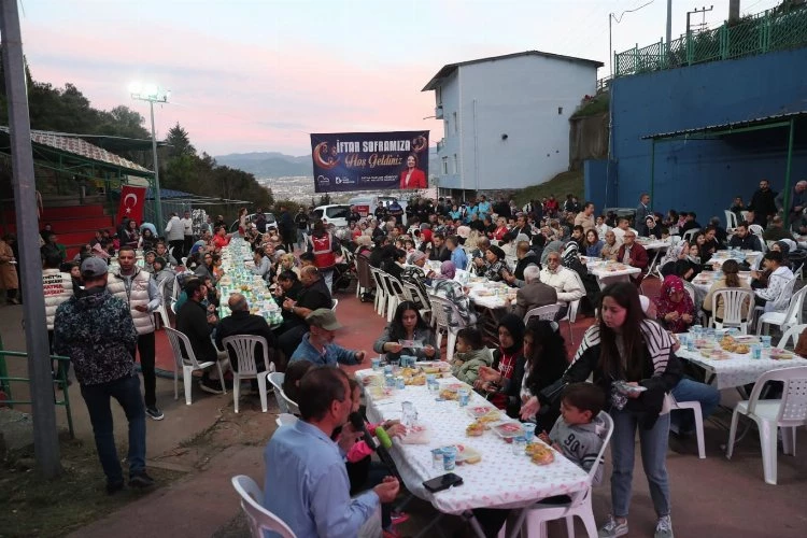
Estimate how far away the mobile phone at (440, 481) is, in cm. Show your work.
Edge pixels: (424, 488), (461, 477)
Actual size across the line of sight ≈ 19.1 cm
Size in the image = √((461 - 424)² + (488 - 477)²) = 39 px
Focal length ≈ 590 px
Distance from the camera = focal length × actual size / size in the image = 590 × 19.1 / 39 = 288.9 cm
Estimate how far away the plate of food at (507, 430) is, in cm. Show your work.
Edge pixels: (493, 431), (522, 428)
Actual size across the line of sight ≈ 17.5 cm
Size in the image = √((522 - 493)² + (431 - 428)²) = 29 px
Distance from the camera = focal length × actual size / size in the image = 590 × 17.5 / 29 = 356.0 cm
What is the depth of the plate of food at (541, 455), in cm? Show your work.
Edge pixels: (525, 453), (554, 453)
Actual size across the line of sight ≈ 15.5 cm
Size in the image = 554 - 525 = 29 px
Distance from the camera = focal length × actual size / size in the image = 590 × 15.5 / 29 = 315.3 cm
